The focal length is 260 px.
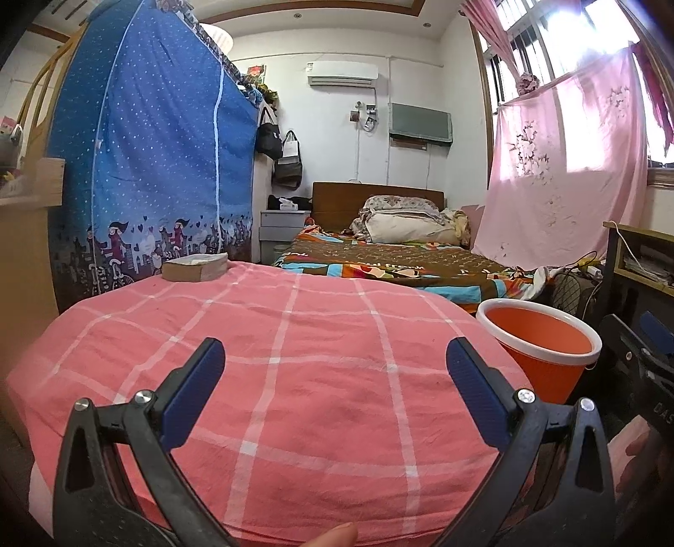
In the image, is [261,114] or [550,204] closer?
[550,204]

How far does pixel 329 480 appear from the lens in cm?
10.9

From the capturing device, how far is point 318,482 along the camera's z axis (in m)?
0.106

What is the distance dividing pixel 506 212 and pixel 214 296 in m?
1.810

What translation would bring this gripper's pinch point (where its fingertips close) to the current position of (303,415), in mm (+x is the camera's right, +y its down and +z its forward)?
(-19, 63, 19)

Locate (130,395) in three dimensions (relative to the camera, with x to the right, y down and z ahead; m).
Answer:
(-0.143, 0.090, 0.124)

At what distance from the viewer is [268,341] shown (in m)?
0.240

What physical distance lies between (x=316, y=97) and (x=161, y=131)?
2.268 metres

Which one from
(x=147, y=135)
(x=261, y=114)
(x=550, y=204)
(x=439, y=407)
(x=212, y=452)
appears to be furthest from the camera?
(x=261, y=114)

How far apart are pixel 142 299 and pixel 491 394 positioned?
0.392 meters

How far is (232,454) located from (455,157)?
2.916 m

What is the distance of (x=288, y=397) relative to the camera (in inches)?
6.56

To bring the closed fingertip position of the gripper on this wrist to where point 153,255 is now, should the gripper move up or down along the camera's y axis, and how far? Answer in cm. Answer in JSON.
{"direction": "up", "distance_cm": 8.1}

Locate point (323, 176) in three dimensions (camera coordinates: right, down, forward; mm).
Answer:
(-93, -971, 2637)

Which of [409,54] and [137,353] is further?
[409,54]

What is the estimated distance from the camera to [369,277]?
0.775 m

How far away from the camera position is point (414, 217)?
2110 millimetres

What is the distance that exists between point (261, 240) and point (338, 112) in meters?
1.627

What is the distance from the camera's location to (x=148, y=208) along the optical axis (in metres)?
0.733

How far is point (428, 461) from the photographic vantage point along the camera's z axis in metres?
0.130

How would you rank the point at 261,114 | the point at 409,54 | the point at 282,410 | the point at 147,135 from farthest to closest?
the point at 409,54
the point at 261,114
the point at 147,135
the point at 282,410

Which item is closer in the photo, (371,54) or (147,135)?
(147,135)

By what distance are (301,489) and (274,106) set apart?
122.36 inches

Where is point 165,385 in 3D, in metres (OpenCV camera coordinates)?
(-0.056, 0.039, 0.067)

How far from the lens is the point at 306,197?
2665 mm

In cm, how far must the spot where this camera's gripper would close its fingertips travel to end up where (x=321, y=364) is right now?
9.1

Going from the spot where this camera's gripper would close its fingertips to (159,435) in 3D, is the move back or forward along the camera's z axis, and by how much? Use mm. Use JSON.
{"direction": "back", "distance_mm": 80}
